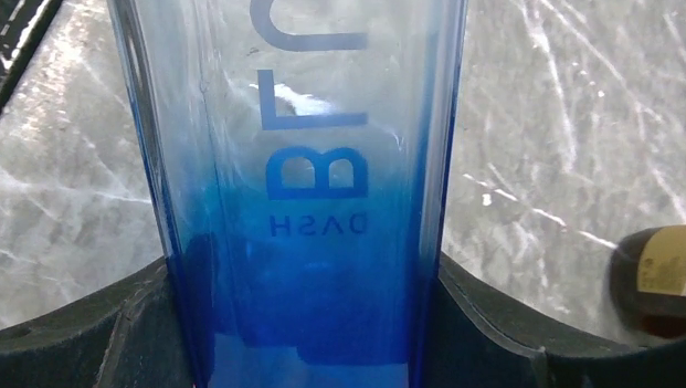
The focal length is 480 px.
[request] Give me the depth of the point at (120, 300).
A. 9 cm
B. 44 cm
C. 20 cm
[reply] A.
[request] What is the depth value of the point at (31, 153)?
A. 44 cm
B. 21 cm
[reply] B.
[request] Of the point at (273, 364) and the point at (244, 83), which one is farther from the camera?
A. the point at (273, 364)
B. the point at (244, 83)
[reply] A.
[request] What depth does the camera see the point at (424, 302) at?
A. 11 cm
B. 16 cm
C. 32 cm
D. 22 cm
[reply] A.
